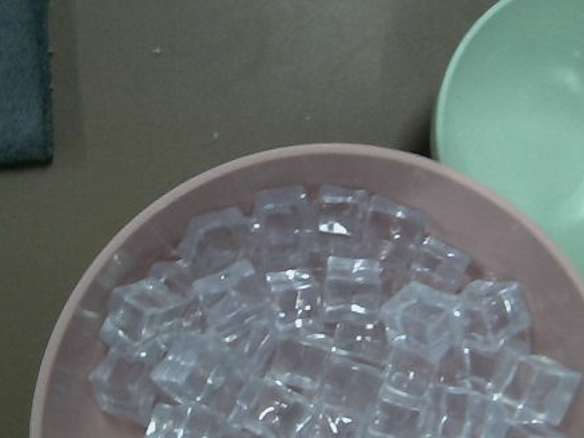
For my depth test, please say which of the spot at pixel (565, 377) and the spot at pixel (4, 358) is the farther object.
That would be the spot at pixel (4, 358).
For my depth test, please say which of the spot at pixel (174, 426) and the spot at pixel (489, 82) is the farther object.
That would be the spot at pixel (489, 82).
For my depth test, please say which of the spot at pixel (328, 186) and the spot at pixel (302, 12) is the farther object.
That would be the spot at pixel (302, 12).
